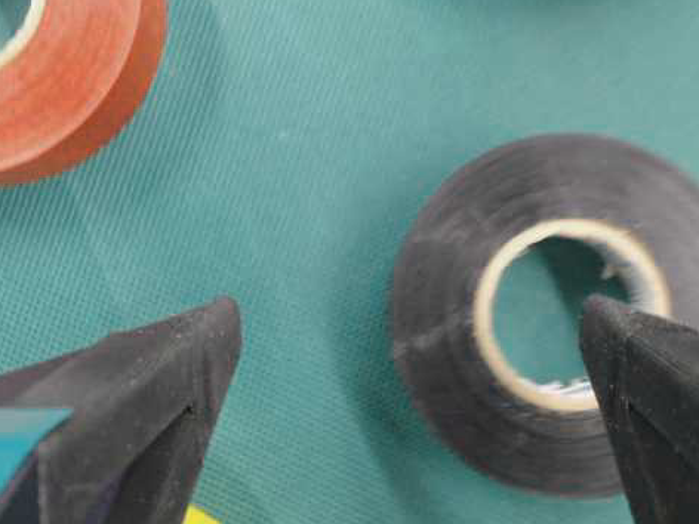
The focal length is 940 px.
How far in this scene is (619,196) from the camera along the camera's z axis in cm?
17.8

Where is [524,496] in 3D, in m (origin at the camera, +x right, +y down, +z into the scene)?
(0.037, 0.049, 0.194)

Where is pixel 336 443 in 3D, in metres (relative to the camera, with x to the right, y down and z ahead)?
(-0.003, 0.038, 0.197)

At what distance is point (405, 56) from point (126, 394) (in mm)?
111

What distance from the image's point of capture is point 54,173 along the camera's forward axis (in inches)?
7.90

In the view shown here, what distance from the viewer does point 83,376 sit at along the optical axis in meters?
0.119

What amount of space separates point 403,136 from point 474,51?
0.94 inches

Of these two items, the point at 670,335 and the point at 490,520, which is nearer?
the point at 670,335

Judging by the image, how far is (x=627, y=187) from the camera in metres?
0.178

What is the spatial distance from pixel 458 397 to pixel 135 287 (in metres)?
0.072

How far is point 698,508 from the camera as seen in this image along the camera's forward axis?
0.126 m

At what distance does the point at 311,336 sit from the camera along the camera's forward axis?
0.198 m

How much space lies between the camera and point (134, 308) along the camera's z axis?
20.0 centimetres

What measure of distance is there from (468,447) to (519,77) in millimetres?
79

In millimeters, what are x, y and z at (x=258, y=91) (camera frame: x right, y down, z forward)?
(-19, -36, 202)

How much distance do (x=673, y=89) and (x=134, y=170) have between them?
0.116 metres

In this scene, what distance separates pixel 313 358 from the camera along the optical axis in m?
0.198

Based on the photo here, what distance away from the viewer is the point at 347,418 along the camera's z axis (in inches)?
7.76

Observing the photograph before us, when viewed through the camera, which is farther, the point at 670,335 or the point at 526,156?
the point at 526,156

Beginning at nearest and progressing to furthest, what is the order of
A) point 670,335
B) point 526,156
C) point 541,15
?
point 670,335 → point 526,156 → point 541,15

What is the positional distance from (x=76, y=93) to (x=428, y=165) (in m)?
0.072

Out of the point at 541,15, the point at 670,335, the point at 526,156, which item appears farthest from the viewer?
the point at 541,15
